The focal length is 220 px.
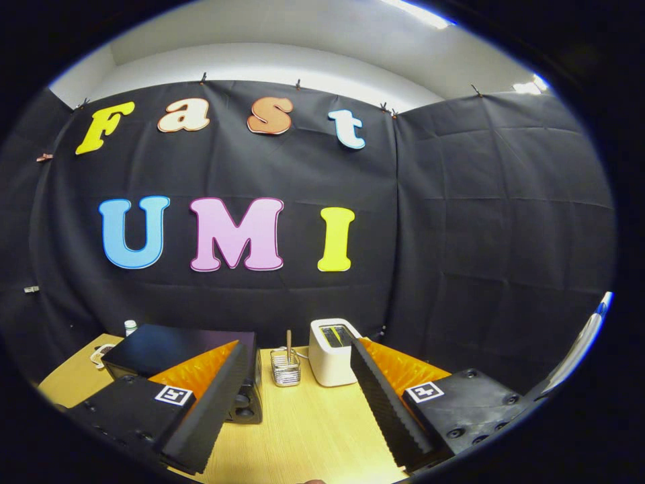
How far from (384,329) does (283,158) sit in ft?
3.684

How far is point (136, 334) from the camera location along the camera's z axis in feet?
1.135

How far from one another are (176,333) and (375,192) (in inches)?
42.64

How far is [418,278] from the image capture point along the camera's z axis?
0.999m

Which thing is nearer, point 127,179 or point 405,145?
point 127,179

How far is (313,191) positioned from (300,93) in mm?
714

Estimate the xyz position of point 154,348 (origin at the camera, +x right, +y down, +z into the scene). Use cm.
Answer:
(-35.3, 26.0, 31.2)

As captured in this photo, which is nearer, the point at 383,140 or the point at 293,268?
the point at 293,268

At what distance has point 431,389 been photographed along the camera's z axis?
6.2 centimetres

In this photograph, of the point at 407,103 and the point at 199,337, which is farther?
the point at 407,103

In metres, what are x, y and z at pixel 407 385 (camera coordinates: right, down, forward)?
(0.043, 0.076, 0.077)

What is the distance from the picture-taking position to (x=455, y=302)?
81.5 cm

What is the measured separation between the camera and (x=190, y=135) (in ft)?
2.477

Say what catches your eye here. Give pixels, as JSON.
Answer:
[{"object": "table", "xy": [302, 429]}]

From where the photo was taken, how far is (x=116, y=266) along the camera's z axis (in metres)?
0.610

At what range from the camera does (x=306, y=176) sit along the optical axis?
95.7cm

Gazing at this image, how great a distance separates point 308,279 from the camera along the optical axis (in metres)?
0.929

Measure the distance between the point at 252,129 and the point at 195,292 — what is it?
2.857ft
